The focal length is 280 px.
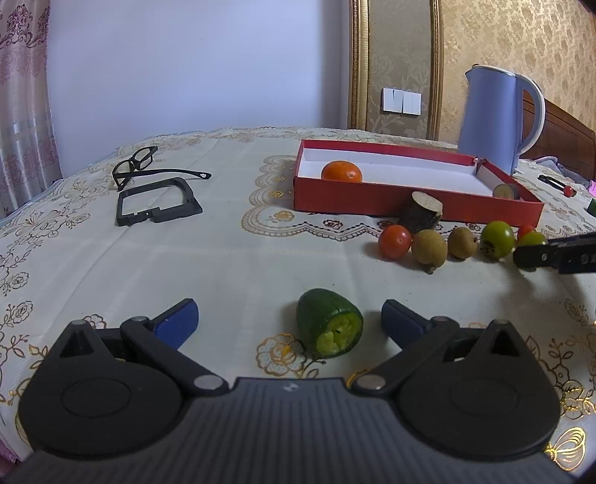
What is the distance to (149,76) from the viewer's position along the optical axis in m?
0.793

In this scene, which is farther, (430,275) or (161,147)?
(161,147)

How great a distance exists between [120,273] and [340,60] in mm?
1023

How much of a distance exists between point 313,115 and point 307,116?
0.076ft

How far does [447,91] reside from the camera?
36.45 inches

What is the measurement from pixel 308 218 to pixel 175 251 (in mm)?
120

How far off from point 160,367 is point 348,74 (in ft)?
3.296

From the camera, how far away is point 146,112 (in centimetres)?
85.3

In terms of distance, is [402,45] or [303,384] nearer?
[303,384]

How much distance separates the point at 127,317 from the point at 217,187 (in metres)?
0.217

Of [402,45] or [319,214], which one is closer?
[319,214]

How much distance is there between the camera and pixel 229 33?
0.776m

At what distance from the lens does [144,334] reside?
0.080 meters

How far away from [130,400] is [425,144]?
752mm

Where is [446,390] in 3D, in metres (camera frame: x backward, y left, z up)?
(-0.051, -0.037, -0.037)

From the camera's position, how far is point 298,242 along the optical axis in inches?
8.64

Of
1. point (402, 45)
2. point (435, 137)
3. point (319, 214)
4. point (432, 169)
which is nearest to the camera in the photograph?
point (319, 214)

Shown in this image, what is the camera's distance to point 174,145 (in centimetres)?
55.7

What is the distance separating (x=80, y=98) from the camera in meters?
0.756

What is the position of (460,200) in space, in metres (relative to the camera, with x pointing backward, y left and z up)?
(-0.239, -0.170, 0.034)

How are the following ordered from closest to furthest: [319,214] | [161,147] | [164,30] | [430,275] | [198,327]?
1. [198,327]
2. [430,275]
3. [319,214]
4. [161,147]
5. [164,30]

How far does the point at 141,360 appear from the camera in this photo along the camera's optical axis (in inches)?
2.92

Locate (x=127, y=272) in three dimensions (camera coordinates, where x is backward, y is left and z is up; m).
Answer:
(-0.179, 0.120, -0.028)
